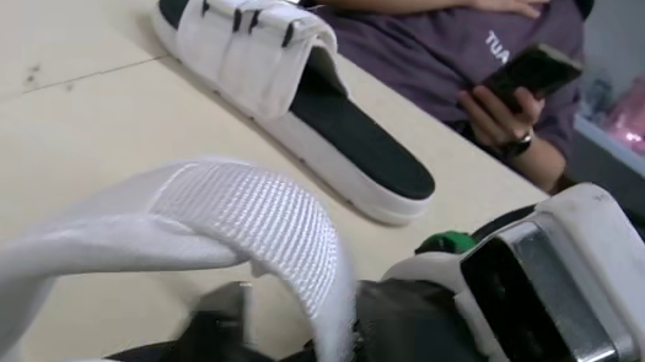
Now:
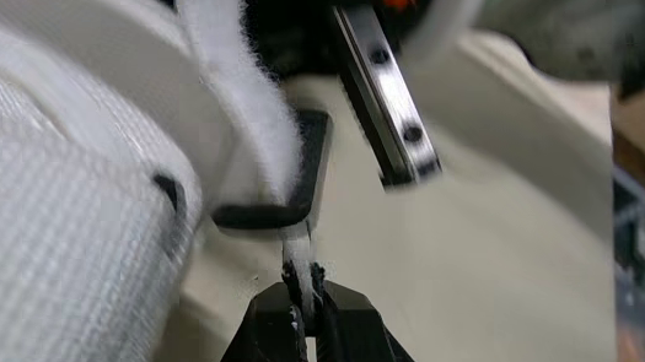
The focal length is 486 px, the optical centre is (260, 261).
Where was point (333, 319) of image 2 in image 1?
on the gripper
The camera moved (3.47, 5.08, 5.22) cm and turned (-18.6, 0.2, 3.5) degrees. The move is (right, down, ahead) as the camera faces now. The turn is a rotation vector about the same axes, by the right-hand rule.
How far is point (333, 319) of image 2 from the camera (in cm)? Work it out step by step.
Same point in image 1: it moves with the camera, so can't triangulate
Estimated depth ≈ 7.9 cm
